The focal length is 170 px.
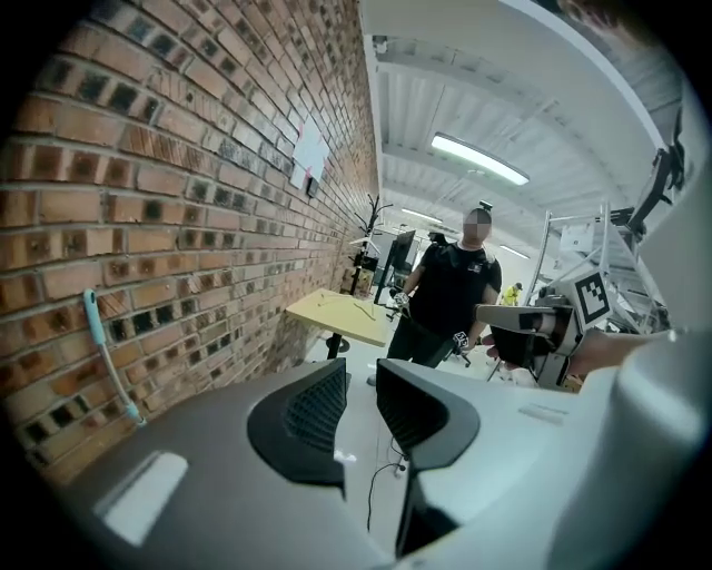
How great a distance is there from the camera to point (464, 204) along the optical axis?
3.392m

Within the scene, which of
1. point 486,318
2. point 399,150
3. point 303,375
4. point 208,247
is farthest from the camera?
point 399,150

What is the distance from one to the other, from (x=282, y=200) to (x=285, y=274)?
37.0 cm

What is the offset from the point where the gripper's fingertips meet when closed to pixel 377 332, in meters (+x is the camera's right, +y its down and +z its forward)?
(0.109, 0.259, 0.855)

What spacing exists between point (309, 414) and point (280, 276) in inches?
31.95

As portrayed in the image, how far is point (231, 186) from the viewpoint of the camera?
14.47 inches

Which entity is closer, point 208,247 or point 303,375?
point 303,375

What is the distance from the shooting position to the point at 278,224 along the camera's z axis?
64.6 cm

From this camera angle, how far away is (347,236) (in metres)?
1.917

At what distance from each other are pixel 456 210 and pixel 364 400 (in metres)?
4.234

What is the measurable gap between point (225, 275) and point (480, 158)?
2277 mm

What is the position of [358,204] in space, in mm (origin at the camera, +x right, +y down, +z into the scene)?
(10, -919, 1941)

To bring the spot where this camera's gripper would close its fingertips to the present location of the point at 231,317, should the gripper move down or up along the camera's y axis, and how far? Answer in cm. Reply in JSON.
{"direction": "down", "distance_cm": 8.5}

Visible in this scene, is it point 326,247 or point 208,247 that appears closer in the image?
point 208,247

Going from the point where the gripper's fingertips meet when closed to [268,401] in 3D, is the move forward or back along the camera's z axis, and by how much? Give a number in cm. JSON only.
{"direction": "back", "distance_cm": 5.5}

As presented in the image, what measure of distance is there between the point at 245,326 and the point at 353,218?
164.2cm

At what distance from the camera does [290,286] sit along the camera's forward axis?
929 millimetres

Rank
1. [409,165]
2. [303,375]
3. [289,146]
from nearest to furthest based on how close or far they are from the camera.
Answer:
[303,375], [289,146], [409,165]

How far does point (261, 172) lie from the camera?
1.481 feet

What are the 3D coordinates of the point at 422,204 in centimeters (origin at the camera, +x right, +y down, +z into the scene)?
(160.7, -189.1, 385.3)

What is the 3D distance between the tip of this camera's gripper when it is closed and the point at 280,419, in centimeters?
7.2

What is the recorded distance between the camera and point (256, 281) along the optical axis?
61.6 centimetres

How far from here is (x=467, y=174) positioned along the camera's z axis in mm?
2094

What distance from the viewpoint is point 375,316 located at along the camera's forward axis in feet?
3.898

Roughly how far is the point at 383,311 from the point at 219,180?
127.7 cm

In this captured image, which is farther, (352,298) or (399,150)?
(399,150)

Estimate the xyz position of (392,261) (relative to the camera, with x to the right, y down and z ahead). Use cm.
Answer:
(65.3, -35.8, 315.8)
